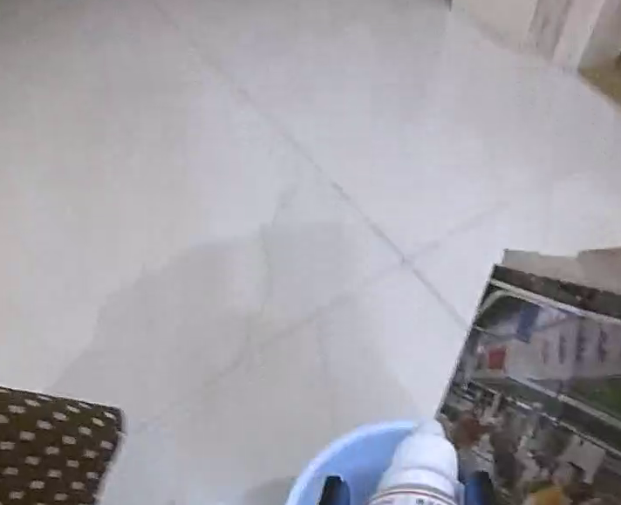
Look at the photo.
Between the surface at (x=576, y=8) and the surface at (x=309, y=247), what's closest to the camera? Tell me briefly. Should be the surface at (x=309, y=247).
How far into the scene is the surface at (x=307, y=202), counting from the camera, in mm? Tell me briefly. The camera is 1009 millimetres from the surface at (x=307, y=202).
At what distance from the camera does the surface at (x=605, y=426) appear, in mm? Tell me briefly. 129 millimetres, roughly.
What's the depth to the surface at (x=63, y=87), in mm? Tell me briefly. Maybe 1302 millimetres.
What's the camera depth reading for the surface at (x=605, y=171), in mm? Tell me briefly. It's about 1075 millimetres away.
